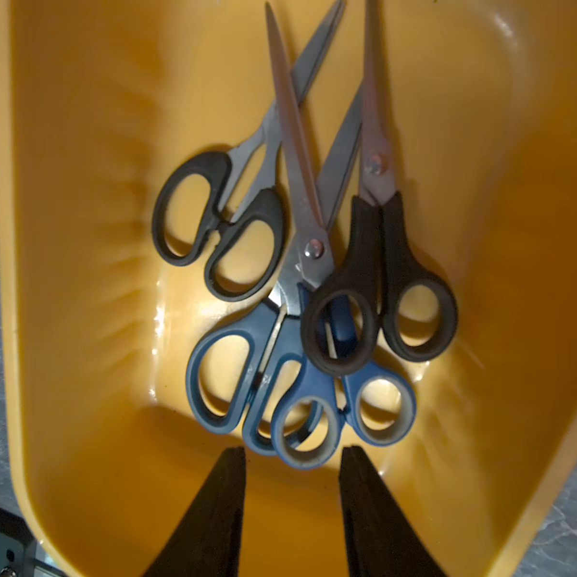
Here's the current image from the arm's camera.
Which half, top or bottom, does the shallow mustard-yellow plastic box at [574, 115] occupy after the frame is given a three-quarter turn anticlockwise? Bottom
Would the shallow mustard-yellow plastic box at [574, 115] be on the right or left hand side of a person facing the camera head-on? Left
